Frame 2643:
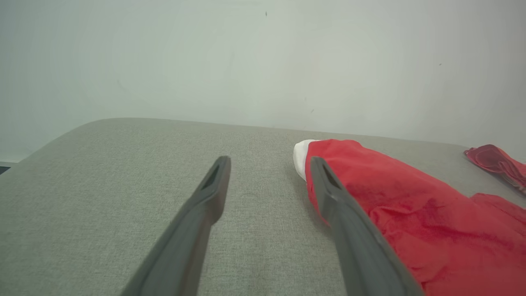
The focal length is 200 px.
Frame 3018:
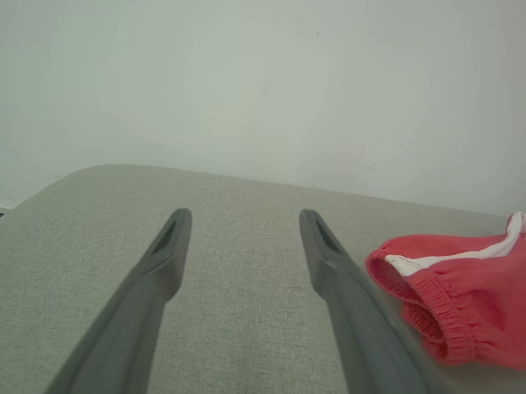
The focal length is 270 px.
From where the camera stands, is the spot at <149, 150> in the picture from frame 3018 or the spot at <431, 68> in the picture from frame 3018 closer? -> The spot at <431, 68> in the picture from frame 3018 is the nearer one.
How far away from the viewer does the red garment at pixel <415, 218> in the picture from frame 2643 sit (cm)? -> Roughly 22.0 centimetres.
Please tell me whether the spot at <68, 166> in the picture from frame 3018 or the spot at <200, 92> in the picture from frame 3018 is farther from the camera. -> The spot at <68, 166> in the picture from frame 3018 is the farther one.
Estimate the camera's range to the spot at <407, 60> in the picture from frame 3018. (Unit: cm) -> About 52.9 centimetres.
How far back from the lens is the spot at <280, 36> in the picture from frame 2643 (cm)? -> It's 54.4 centimetres away.
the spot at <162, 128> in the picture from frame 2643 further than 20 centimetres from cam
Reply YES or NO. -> YES.
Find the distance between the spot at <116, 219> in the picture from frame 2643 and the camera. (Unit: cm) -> The depth is 20.8 centimetres.
